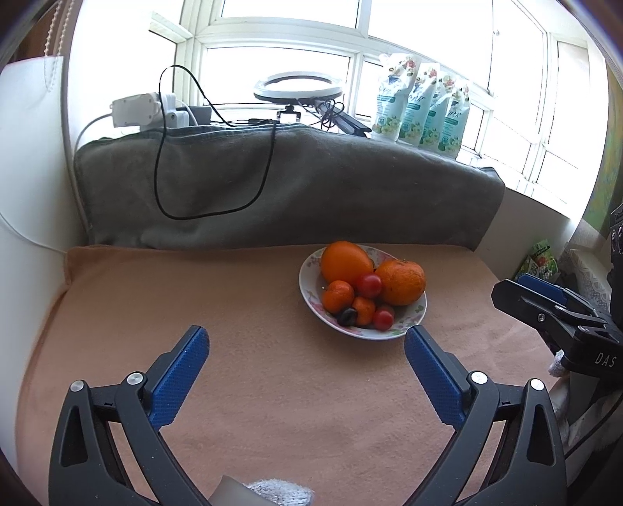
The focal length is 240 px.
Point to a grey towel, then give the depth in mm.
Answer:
(312,187), 313 mm

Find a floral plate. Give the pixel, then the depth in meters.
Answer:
[417,311], 0.283 meters

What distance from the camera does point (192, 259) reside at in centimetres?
34.3

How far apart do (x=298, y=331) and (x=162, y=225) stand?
0.262 meters

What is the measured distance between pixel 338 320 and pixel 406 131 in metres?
0.472

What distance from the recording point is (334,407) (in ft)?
0.665

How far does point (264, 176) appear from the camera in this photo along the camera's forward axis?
0.289 m

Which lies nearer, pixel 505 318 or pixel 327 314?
pixel 327 314

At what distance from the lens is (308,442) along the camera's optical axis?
6.70 inches

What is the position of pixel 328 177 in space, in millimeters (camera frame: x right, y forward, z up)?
(29, 310, 110)

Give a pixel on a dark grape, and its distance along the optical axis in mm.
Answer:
(347, 316), 256 mm

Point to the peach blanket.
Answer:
(234, 304)

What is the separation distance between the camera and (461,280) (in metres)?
0.383

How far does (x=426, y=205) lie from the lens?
0.380 metres

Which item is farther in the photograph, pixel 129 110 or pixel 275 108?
pixel 275 108

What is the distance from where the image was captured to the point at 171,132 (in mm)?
237

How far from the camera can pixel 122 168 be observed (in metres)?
0.255

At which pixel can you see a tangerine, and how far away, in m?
(401, 281), 0.269 m

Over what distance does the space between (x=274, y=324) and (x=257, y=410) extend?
0.360 feet

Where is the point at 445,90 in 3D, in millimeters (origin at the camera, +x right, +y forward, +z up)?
(335, 399, 410)

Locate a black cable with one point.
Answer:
[266, 170]

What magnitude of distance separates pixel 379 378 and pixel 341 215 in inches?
9.27

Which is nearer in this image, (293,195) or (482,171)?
(293,195)
